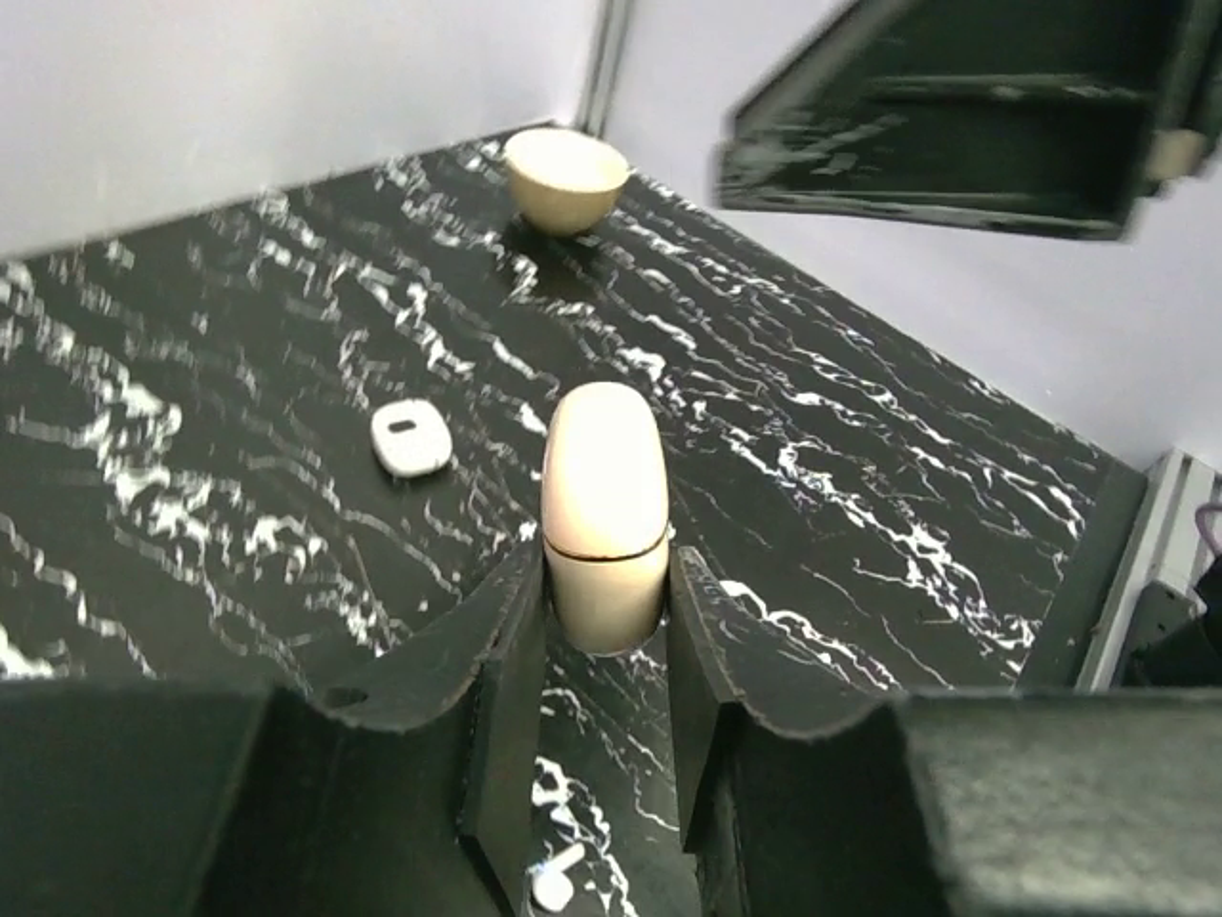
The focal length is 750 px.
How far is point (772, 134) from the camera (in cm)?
15.2
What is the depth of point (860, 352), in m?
0.694
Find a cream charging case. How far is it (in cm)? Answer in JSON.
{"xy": [606, 518], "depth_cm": 12.5}
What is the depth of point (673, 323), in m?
0.655
